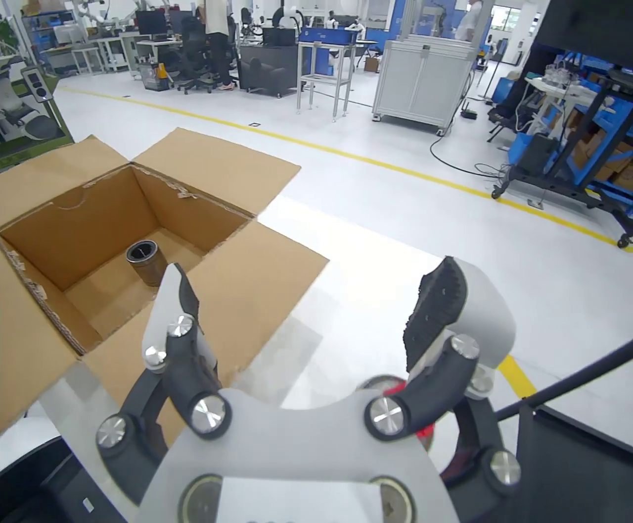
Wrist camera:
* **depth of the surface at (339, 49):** 2.6m.
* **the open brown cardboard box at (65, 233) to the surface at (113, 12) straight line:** 7.0m.
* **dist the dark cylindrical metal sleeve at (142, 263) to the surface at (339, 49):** 3.2m.
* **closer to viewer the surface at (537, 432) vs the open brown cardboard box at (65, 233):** The open brown cardboard box at (65, 233).
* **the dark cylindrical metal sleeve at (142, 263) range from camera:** 0.4m.
